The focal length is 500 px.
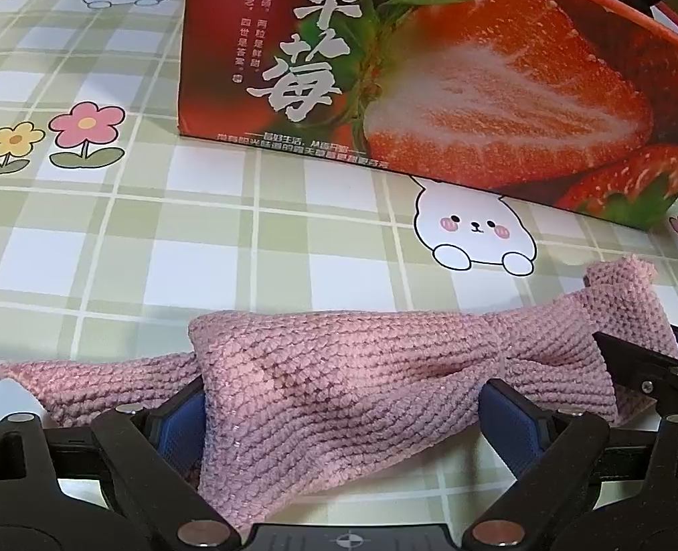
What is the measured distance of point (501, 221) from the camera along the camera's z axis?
247 millimetres

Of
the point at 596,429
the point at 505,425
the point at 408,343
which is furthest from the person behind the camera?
the point at 408,343

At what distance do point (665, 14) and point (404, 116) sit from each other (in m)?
0.23

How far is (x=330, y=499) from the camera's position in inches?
5.45

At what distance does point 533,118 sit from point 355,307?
127 millimetres

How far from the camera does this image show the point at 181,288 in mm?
176

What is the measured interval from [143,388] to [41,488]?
0.07 m

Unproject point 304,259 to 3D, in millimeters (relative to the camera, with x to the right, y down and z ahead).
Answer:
(-13, -6, 200)

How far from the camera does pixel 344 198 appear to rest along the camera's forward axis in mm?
229

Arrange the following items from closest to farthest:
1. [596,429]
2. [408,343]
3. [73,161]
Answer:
[596,429] < [408,343] < [73,161]

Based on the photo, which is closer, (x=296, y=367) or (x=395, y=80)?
(x=296, y=367)

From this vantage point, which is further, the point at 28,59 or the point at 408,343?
the point at 28,59

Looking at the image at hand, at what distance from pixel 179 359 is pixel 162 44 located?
0.739 ft

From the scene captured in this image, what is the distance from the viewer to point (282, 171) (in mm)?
231

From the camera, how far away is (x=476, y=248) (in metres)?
0.23

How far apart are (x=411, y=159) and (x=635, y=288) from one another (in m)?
0.12

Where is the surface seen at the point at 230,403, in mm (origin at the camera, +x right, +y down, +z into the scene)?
(-28, 33, 126)

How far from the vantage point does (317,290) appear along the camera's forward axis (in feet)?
0.63

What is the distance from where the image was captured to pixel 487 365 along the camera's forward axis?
0.16 m

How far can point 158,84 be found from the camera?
253 millimetres

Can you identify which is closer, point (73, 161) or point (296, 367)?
point (296, 367)

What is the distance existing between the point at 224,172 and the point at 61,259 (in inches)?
3.32

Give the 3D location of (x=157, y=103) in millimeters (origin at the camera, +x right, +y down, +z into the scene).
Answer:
(-95, -89, 241)
